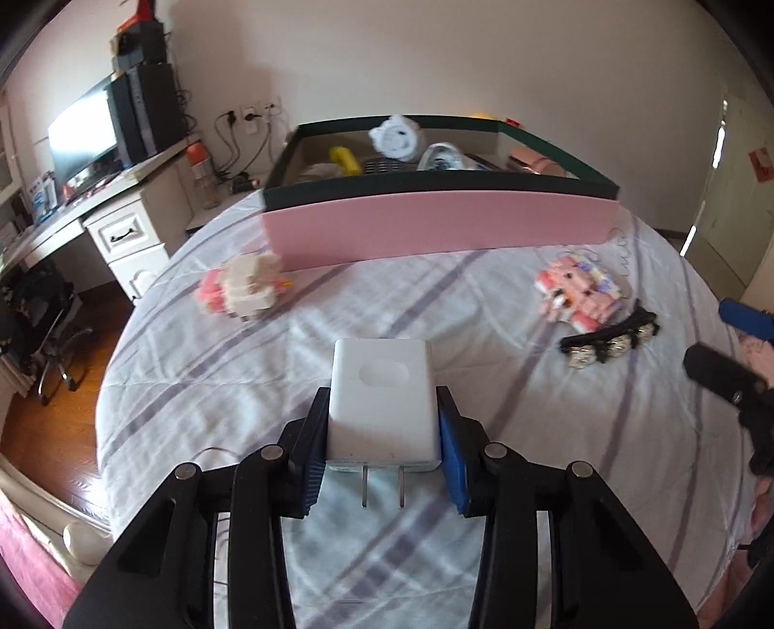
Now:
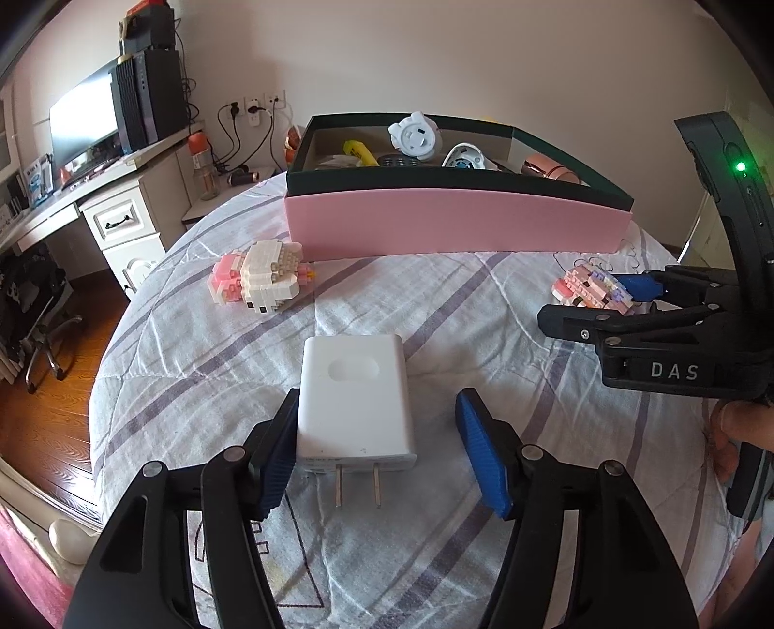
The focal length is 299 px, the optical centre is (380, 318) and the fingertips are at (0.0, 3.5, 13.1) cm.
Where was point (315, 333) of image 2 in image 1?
[289, 338]
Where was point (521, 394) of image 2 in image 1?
[488, 392]
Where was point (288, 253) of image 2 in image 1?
[264, 265]
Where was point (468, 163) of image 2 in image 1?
[446, 163]
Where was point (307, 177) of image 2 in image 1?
[280, 193]
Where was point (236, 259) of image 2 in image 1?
[219, 273]
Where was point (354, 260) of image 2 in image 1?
[331, 267]
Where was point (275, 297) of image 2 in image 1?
[253, 307]
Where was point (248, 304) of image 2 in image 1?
[231, 314]
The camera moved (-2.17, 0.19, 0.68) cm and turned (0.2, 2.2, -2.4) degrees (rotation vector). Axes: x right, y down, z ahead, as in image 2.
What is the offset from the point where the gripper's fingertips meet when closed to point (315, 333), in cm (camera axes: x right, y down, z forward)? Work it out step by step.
In image 1: (289, 338)
Lens distortion: small
Corrected for the turn = (289, 338) rotated by (-0.2, -2.2, 2.4) degrees = (275, 335)
Disparity in x = 275 - 315 = -40 px
Pixels from centre = 275 - 380 = -105 px
Depth = (focal length · move right - pixels from centre · move ahead) / disparity = (299 · (-2.17) - (-105) · 0.68) / (-40) = (-648.83 - (-71.4)) / (-40) = -577.43 / (-40) = 14.4 cm
Right of the camera = (x - centre x) · depth / focal length = (315 - 380) · 14.4 / 299 = -3.1 cm
Down from the camera = (y - centre y) · depth / focal length = (333 - 318) · 14.4 / 299 = 0.7 cm
Offset = (right, down, depth) - fingertips = (-3.1, 0.7, 14.4) - (0.0, 3.5, 13.1) = (-3.1, -2.8, 1.3) cm
Between the fingers? no
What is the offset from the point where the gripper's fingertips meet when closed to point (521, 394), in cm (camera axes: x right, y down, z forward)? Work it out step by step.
In image 1: (488, 392)
Lens distortion: too large to triangulate
Depth by eye ≈ 11.8 cm
Right of the camera ≈ 6.2 cm
Down from the camera ≈ 3.4 cm
Offset = (right, down, depth) - fingertips = (6.2, 3.4, 11.8) - (0.0, 3.5, 13.1) = (6.2, -0.1, -1.3) cm
Between the fingers? no
